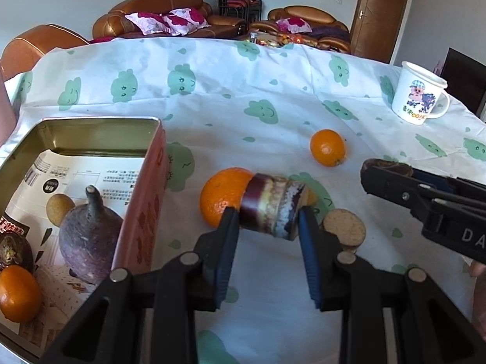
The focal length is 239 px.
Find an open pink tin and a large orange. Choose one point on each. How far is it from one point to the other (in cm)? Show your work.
Open pink tin: pixel (140, 194), depth ≈ 12.7 cm
Large orange: pixel (222, 196), depth ≈ 14.2 cm
Difference in the image plane ≈ 4.9 cm
Depth difference = 14.2 − 12.7 = 1.5 cm
Total distance = √(difference in the image plane² + depth difference²) = √(4.9² + 1.5²) = 5.1 cm
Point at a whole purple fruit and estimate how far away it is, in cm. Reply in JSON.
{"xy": [90, 235], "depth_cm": 9.3}
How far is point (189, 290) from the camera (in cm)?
6.5
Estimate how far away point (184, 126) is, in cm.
25.5
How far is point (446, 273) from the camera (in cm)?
14.6
